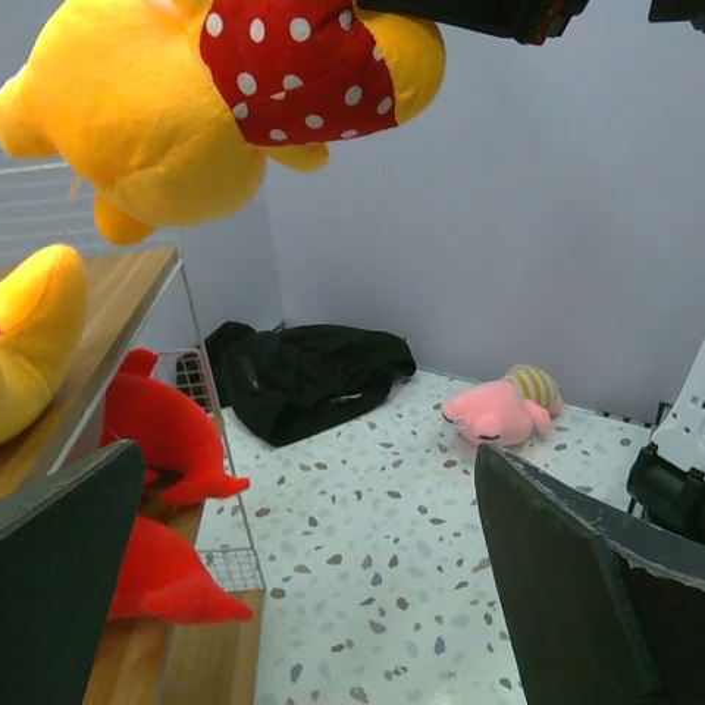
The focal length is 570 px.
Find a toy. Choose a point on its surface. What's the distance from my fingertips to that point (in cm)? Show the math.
Where the fingertips would meet: at (306, 452), depth ≈ 14.8 cm
Toy: at (500, 411), depth ≈ 77.7 cm
Forward = object depth − fingertip depth = 77.7 − 14.8 = 62.9 cm
Right of the fingertips ≈ 22.8 cm
Down from the fingertips ≈ 5.0 cm
Total distance = √(forward² + right² + down²) = √(62.9² + 22.8² + 5.0²) = 67.1 cm
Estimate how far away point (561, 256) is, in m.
0.84
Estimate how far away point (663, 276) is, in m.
0.77
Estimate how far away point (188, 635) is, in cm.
59.7
